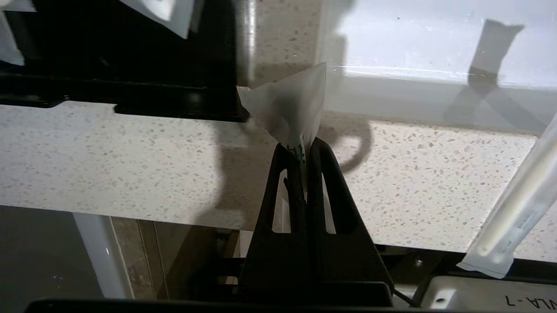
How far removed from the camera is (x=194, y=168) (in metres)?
0.25

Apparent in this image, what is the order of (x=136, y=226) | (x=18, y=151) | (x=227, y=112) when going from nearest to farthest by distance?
(x=227, y=112) < (x=18, y=151) < (x=136, y=226)

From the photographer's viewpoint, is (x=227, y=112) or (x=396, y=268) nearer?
(x=227, y=112)

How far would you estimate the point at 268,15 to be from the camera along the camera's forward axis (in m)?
0.19

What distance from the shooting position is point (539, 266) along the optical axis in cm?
34.6

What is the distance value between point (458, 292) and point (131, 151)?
15.41 inches

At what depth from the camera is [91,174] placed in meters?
0.27

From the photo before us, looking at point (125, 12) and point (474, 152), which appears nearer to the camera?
point (125, 12)

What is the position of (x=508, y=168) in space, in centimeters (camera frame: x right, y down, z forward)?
(18.7, 0.6, 23.0)

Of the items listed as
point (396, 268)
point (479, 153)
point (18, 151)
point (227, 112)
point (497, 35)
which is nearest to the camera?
point (227, 112)

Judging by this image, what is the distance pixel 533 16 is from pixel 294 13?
0.27 metres

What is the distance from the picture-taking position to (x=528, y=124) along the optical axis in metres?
0.24

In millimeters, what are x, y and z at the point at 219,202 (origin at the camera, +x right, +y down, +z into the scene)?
(-57, 40, 271)

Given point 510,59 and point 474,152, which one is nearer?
point 474,152

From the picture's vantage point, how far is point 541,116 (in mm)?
261

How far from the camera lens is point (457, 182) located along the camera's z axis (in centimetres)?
24.0

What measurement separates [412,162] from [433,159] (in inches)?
0.64

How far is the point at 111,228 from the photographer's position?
63.9cm

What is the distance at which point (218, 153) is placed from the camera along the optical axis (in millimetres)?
245

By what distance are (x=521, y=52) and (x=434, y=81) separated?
0.09 m

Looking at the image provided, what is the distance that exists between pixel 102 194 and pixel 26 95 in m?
0.11

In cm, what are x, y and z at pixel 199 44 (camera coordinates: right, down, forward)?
(-5.4, -7.9, 19.1)

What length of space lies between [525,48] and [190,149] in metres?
0.36
